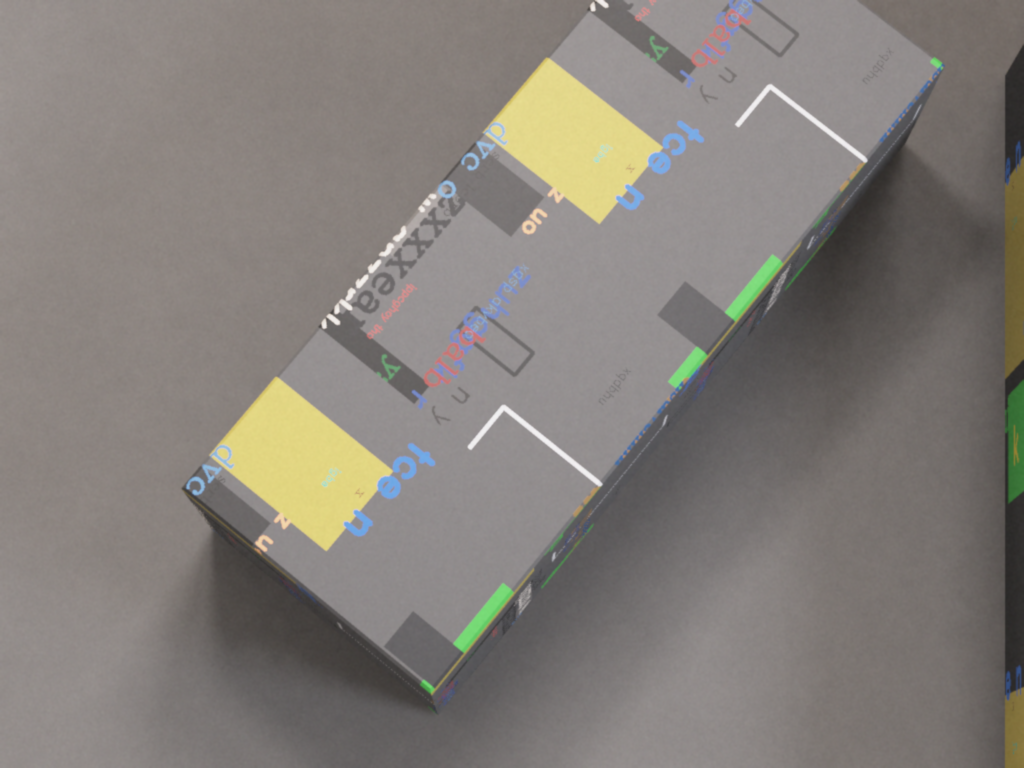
distance from the surface at (180,22) to the box seen at (555,315) is roughly 15.3 centimeters
The z-distance from the camera to the surface at (373,533) is 64.2 centimeters.
In camera coordinates, the box seen at (555,315) has a depth of 65.2 centimeters.
From the lens, the surface at (180,22) is about 73.8 centimeters away.
Seen from the camera, the surface at (960,311) lies at a depth of 72.3 centimeters.
Measured in 3D, the distance from the surface at (373,533) to the surface at (589,29) is 13.2 centimeters.
The camera is separated from the surface at (405,441) by 64.6 centimeters.
